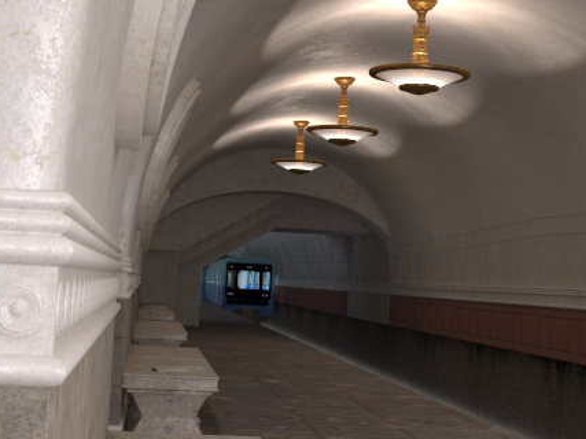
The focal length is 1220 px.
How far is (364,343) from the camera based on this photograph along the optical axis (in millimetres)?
30979

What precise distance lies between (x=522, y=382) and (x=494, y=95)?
4958 mm

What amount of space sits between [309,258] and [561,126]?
2656 centimetres

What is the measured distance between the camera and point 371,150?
22.7 metres

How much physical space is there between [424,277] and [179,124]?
1580 cm

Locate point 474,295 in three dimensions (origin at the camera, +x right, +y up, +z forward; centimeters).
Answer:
(301, -126, 2047)

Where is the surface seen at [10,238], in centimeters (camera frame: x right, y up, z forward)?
(-38, -2, 161)

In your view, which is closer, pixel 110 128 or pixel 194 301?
pixel 110 128

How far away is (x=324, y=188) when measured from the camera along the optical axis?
26561mm

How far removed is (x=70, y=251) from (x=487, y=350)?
61.5 feet

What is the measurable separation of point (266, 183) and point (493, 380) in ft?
27.9

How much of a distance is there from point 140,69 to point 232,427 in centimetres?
673

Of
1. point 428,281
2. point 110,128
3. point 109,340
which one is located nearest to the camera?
point 110,128

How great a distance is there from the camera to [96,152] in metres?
2.45

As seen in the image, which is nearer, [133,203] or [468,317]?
[133,203]

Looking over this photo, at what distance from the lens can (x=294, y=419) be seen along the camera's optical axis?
10.2 meters

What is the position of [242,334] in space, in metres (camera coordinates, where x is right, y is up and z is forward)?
(-1.07, -2.40, 25.62)

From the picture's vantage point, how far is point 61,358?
1.65 m

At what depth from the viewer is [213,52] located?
9.31 metres

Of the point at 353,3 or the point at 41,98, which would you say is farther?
the point at 353,3

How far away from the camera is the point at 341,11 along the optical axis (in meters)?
12.2

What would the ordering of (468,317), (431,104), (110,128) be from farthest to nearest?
(468,317) → (431,104) → (110,128)

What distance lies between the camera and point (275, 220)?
1137 inches
